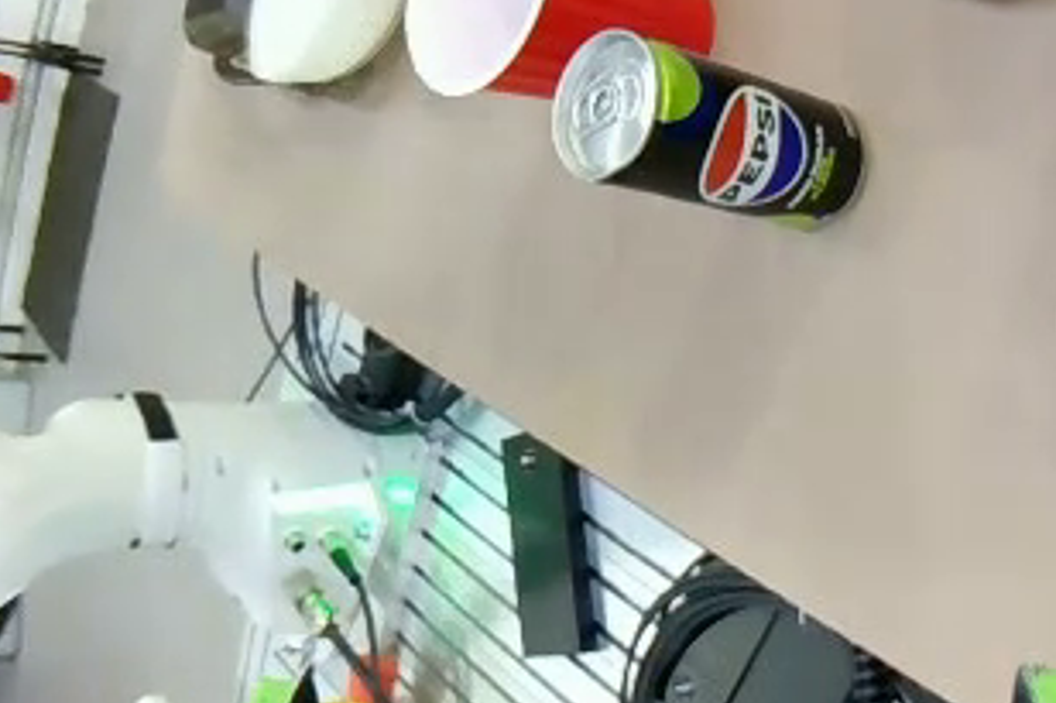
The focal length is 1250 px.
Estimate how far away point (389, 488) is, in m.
0.929
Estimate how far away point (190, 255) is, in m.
2.954
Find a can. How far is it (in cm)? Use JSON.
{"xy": [670, 121], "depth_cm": 39.4}
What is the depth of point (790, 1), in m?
0.499
